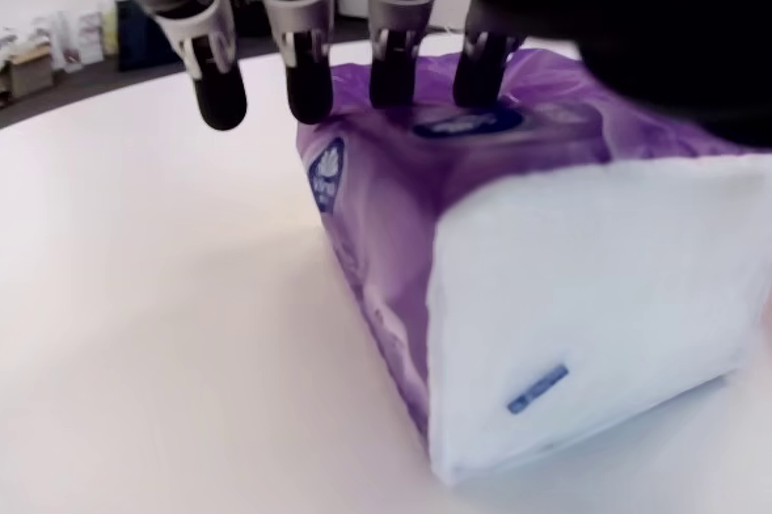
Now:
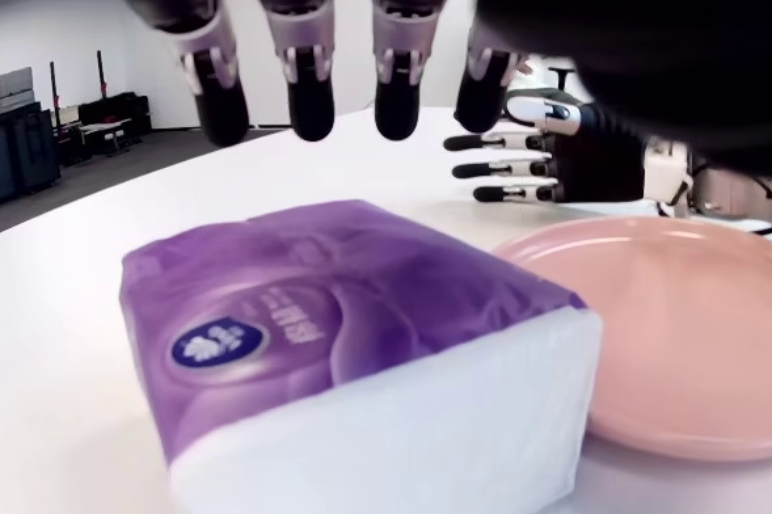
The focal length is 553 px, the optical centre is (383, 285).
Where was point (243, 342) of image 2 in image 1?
on the gripper
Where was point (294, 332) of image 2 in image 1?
moved
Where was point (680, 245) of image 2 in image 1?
out of view
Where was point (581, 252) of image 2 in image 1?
out of view
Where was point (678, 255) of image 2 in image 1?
out of view
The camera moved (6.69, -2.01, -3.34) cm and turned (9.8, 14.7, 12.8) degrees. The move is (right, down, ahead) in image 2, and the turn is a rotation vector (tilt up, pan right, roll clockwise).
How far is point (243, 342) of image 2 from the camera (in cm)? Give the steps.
Match in image 1: it moves with the camera, so can't triangulate
Estimated depth ≈ 10.3 cm
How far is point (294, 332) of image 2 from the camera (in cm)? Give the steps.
Match in image 1: it moved, so can't triangulate
Estimated depth ≈ 10.4 cm
